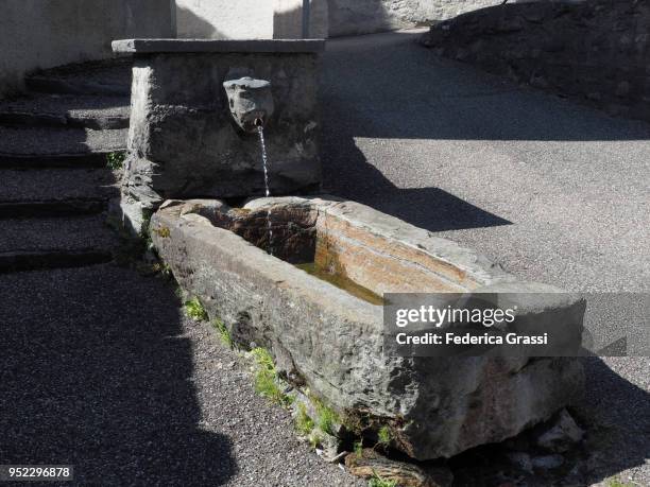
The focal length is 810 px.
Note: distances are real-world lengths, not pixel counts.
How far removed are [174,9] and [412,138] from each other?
4.62 m

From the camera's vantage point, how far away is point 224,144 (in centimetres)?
538

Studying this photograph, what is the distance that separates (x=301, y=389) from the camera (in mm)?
3619

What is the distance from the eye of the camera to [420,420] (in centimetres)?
303

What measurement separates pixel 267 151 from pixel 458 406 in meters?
2.88

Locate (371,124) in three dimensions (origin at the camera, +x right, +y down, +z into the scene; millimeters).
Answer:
(472, -1215, 8227)

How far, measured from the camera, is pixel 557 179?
7020mm

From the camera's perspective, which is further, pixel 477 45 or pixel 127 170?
pixel 477 45

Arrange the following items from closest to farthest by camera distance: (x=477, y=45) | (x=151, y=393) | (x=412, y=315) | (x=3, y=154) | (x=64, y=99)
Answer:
(x=412, y=315)
(x=151, y=393)
(x=3, y=154)
(x=64, y=99)
(x=477, y=45)

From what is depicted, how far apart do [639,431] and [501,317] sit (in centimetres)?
94

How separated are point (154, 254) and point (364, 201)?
1920 mm

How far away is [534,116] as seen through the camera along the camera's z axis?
8797 mm

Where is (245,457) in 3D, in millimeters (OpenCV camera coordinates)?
(-329, 891, 3346)

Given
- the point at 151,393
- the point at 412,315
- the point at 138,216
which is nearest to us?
the point at 412,315

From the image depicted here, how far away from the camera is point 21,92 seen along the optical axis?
8.02 meters

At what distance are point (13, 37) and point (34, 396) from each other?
17.8ft

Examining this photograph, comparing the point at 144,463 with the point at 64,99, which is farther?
the point at 64,99

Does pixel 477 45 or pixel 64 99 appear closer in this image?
pixel 64 99

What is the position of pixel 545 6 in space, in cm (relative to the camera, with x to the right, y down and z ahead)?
(264, -284, 964)

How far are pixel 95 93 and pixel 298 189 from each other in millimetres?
3526

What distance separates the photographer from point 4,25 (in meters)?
7.89

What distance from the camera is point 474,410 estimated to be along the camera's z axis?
3.14 m

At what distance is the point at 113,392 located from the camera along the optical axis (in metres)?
3.78
